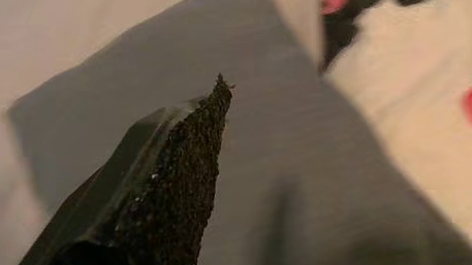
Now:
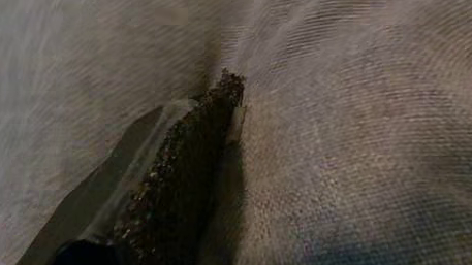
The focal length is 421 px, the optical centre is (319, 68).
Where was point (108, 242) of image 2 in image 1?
on the gripper
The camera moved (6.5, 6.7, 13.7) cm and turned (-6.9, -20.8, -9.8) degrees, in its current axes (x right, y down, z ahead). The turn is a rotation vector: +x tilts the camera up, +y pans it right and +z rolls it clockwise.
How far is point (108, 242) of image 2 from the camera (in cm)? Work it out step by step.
Same point in image 1: it moves with the camera, so can't triangulate
Estimated depth ≈ 5.7 cm
